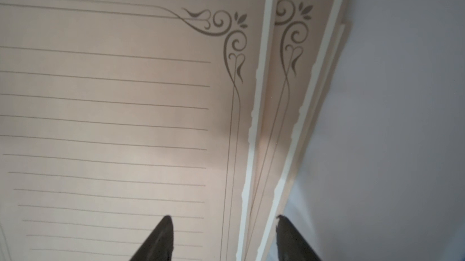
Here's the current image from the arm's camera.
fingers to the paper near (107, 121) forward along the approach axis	34 mm
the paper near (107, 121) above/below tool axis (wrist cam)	Up 36 mm
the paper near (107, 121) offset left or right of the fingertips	Left 69 mm
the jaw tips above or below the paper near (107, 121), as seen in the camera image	Below
